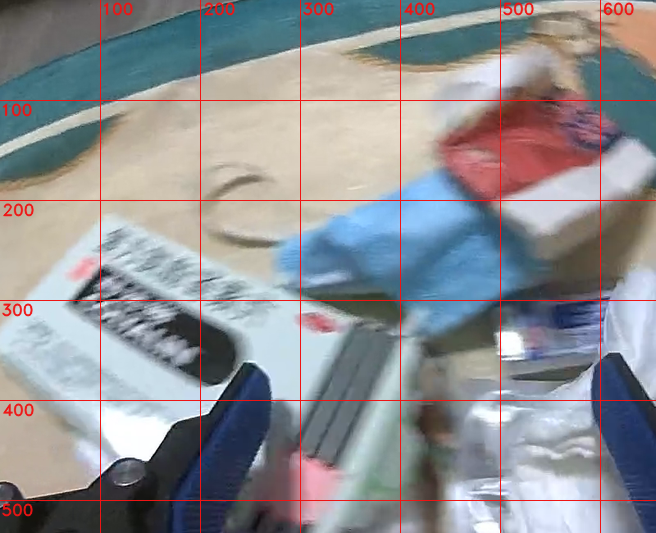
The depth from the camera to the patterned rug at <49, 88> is 21.3 centimeters.
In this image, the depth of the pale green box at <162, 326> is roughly 14.5 centimeters.
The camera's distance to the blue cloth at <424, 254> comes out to 15.2 centimeters.
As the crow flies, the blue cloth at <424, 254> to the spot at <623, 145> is 9.6 centimeters.
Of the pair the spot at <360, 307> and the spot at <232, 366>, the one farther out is the spot at <360, 307>.
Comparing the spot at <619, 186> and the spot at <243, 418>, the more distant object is the spot at <619, 186>.
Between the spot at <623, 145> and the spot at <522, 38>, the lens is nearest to the spot at <623, 145>.
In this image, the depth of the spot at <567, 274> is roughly 16.8 centimeters.
